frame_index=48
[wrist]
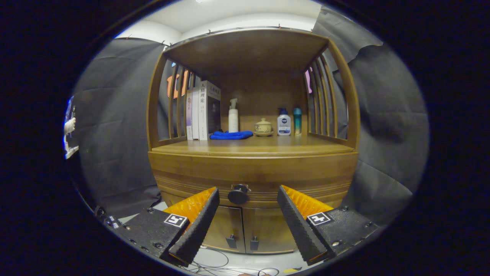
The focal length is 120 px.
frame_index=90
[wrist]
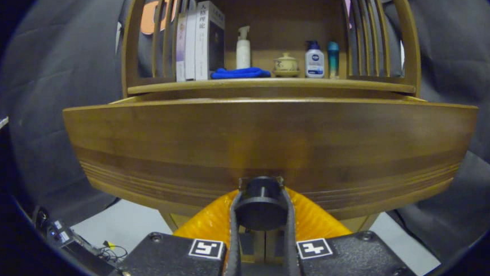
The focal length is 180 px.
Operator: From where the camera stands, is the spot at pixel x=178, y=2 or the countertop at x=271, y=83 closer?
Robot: The countertop at x=271, y=83
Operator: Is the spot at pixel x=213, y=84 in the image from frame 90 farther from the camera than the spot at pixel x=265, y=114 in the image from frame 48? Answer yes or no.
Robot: No
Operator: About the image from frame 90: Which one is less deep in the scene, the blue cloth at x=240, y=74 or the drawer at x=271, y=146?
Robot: The drawer
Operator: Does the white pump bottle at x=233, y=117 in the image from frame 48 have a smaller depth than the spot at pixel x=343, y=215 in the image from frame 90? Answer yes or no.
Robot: No
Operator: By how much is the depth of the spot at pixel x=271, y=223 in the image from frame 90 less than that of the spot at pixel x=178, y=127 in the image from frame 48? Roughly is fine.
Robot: 31 centimeters
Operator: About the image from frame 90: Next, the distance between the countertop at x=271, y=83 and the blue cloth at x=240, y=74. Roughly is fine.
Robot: 23 centimeters
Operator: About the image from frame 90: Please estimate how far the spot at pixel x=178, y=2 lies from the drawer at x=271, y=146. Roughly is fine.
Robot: 56 centimeters
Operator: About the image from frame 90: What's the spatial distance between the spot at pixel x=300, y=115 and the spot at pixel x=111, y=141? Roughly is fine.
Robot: 19 centimeters
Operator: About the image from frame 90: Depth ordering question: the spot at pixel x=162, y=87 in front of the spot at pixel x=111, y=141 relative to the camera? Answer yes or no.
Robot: No
